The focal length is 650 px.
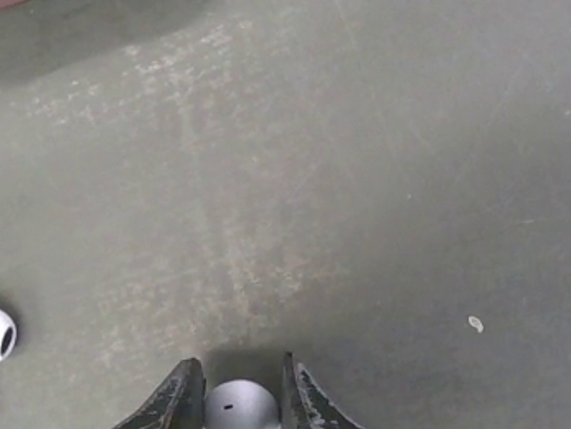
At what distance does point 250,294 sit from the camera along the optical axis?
0.152 metres

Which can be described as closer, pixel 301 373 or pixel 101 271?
pixel 301 373

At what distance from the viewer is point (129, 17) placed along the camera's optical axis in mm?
161

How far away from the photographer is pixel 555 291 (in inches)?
5.62

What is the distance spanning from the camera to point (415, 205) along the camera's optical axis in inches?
5.84

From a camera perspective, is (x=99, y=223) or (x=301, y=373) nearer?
(x=301, y=373)

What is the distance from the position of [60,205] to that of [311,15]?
7.6 centimetres

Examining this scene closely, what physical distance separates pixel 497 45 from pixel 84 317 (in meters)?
0.115

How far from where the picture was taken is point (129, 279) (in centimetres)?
15.7

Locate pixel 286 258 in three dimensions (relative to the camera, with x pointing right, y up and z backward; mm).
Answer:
(0, -10, -152)

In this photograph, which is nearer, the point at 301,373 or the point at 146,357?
the point at 301,373

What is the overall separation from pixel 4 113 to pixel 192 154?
5.1cm

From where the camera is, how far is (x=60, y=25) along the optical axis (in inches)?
6.43

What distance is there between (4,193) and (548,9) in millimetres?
135

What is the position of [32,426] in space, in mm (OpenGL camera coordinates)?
(-65, -54, -158)

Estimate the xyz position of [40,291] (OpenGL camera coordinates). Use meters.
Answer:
(-0.062, -0.019, -0.160)

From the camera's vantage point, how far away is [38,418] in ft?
0.517

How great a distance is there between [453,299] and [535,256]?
2.0cm

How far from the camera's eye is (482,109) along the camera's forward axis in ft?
0.485

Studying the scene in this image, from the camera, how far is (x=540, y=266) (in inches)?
5.65
